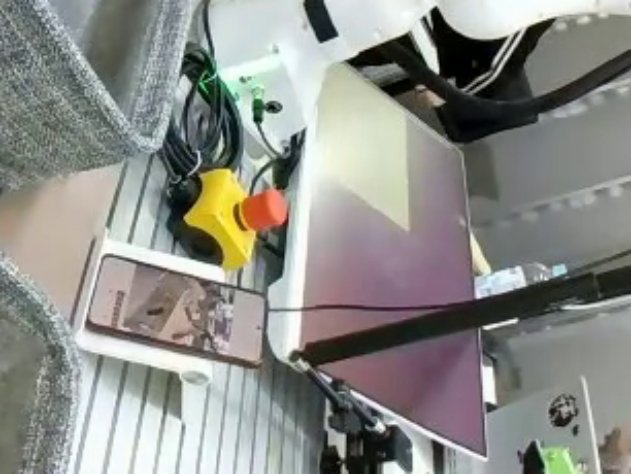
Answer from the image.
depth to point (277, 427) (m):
0.820
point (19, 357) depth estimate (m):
0.258
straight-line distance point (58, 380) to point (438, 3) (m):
0.698
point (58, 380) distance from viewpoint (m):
0.247
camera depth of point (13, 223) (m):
0.355
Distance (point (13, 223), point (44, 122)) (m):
0.091
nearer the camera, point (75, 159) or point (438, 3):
point (75, 159)
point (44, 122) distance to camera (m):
0.286
